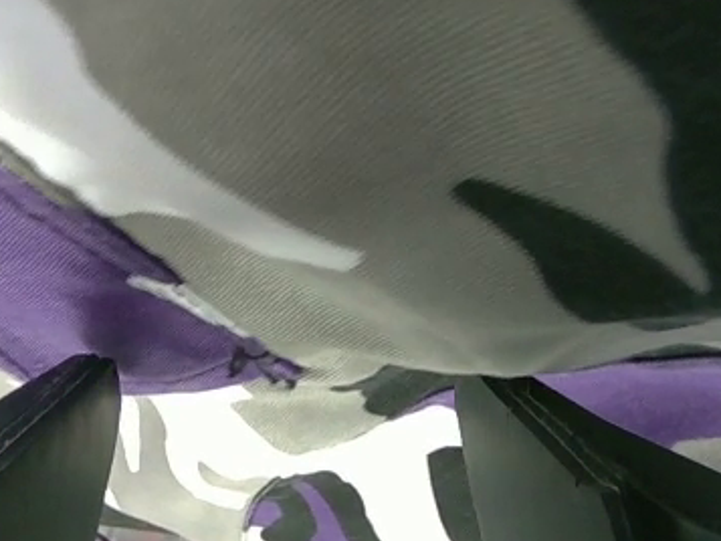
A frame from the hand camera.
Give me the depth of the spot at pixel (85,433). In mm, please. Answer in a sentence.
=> In this image, the depth of the spot at pixel (85,433) is roughly 120 mm.
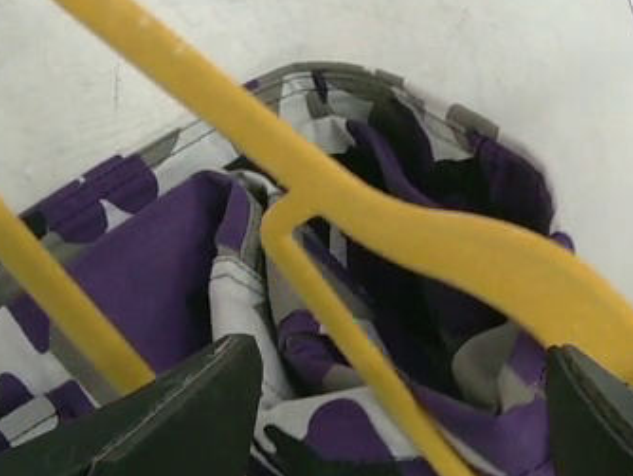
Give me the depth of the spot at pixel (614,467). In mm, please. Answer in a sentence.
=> In this image, the depth of the spot at pixel (614,467) is roughly 88 mm.
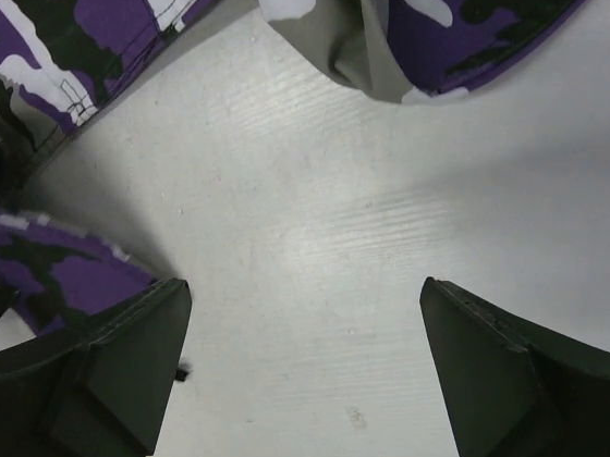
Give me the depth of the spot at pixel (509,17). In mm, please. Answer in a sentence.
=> In this image, the depth of the spot at pixel (509,17) is roughly 174 mm.
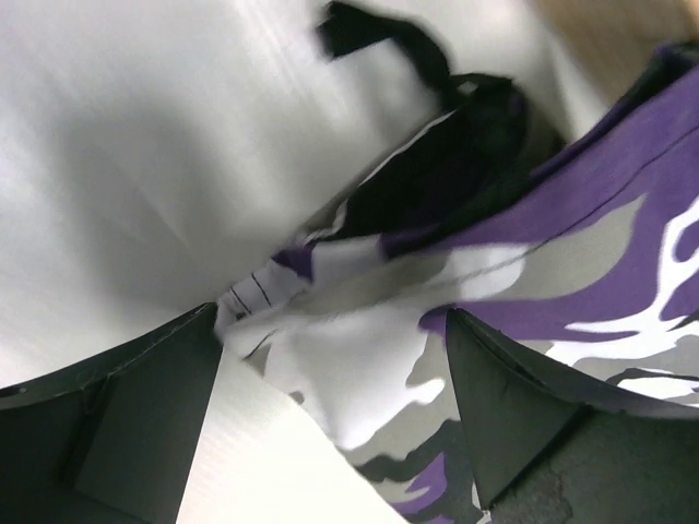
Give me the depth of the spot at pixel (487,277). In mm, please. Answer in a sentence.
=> In this image, the depth of the spot at pixel (487,277) is roughly 147 mm.
